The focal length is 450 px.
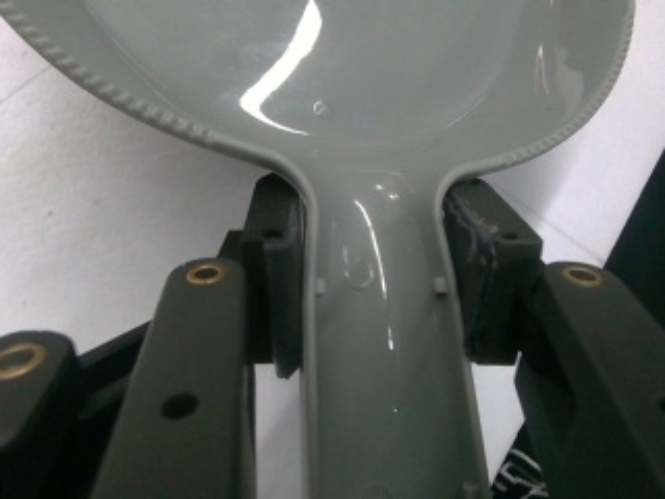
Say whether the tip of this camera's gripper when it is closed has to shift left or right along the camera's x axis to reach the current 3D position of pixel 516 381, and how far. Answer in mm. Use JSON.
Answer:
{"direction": "right", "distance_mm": 29}

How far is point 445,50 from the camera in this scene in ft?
0.450

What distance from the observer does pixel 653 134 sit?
181mm

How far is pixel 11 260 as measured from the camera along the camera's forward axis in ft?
0.446

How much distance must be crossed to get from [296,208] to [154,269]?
6.7 centimetres

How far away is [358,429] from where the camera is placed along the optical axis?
81 mm

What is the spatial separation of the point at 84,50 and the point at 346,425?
9.1cm

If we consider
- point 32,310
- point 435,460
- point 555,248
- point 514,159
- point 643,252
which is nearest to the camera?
point 435,460

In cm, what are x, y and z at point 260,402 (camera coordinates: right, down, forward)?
(-2.1, 4.5, 13.2)

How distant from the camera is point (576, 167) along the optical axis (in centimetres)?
17.1

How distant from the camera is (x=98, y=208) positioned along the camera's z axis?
0.473ft

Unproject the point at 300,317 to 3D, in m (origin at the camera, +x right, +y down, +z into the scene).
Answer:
(-0.006, 0.013, 0.087)

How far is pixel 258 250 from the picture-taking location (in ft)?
0.266

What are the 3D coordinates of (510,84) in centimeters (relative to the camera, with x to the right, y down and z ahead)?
(5.5, -5.1, 13.7)

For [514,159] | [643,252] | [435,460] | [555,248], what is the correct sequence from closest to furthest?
[435,460] < [514,159] < [555,248] < [643,252]

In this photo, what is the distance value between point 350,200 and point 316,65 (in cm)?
4.8

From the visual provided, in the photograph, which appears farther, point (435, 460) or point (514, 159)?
point (514, 159)

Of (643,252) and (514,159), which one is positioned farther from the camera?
(643,252)

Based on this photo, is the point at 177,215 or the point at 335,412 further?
the point at 177,215

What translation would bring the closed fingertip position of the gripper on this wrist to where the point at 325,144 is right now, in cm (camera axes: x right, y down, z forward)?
(-0.8, -2.3, 1.2)

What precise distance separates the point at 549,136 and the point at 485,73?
39mm

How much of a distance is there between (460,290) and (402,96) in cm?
6.5

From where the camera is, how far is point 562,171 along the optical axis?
16.9cm

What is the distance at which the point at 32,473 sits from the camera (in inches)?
2.00

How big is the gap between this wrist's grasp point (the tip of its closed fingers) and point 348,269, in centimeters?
1.6

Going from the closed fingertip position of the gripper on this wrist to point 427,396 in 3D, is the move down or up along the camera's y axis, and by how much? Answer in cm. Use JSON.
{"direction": "down", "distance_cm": 3.2}

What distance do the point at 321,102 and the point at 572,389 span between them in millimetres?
93
